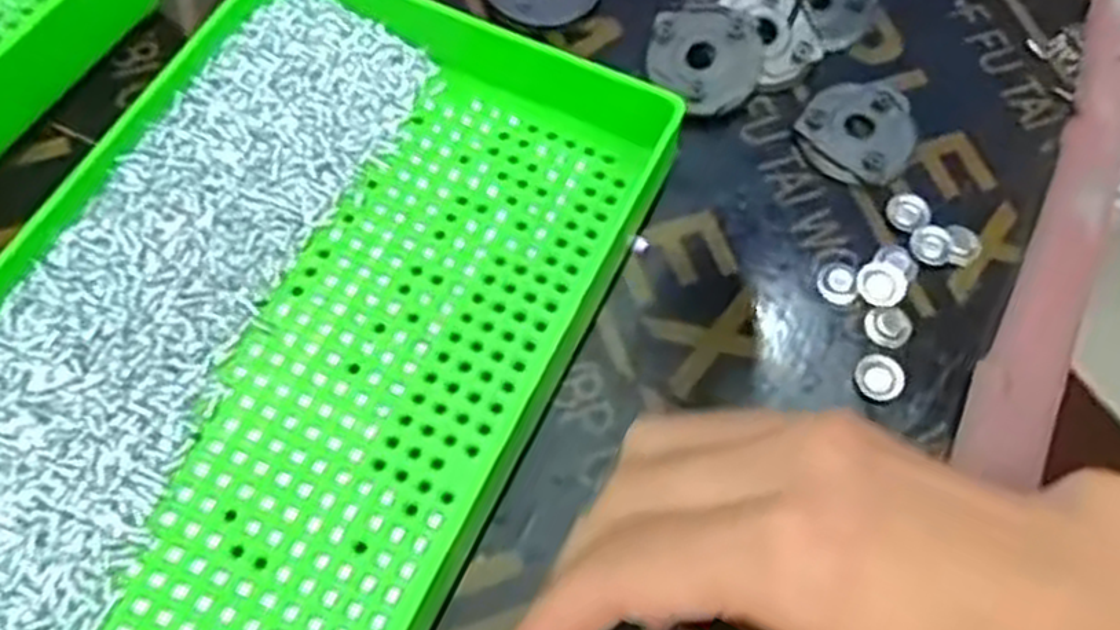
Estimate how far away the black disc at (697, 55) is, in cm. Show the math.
Edge pixels: (644, 62), (764, 62)
True size: about 4.2 cm
Size in pixels = 764 - 644 = 120 px
Focal length: about 1040 px
Depth = focal length * true size / size in pixels = 1040 * 4.2 / 120 = 36.4 cm
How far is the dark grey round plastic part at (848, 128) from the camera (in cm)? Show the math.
Edge pixels: (794, 134), (917, 134)
True size: about 4.3 cm
Size in pixels = 917 - 794 = 123 px
Depth = focal length * true size / size in pixels = 1040 * 4.3 / 123 = 36.4 cm
